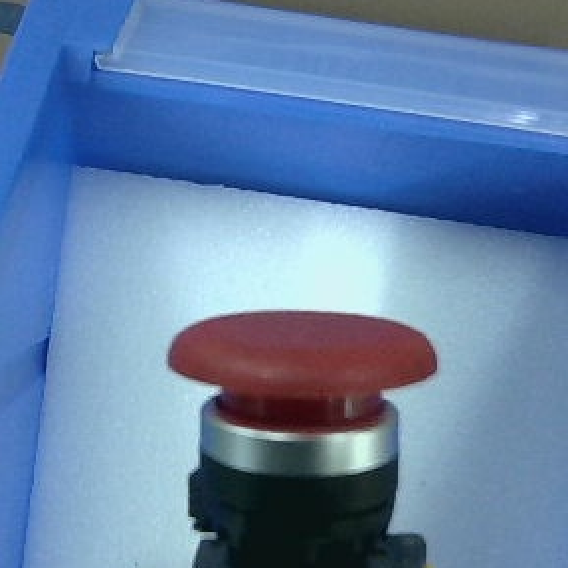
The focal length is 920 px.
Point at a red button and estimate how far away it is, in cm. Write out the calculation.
Pixel: (287, 367)
Endpoints: (177, 370), (434, 370)
Span in pixels = 434 − 177 = 257 px
Actual span ≈ 4.0 cm
Depth = focal length × actual span ÷ span in pixels = 920 × 4.0 ÷ 257 = 14.3 cm
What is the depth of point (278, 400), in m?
0.137
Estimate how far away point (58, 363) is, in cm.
28.1
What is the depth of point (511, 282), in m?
0.282
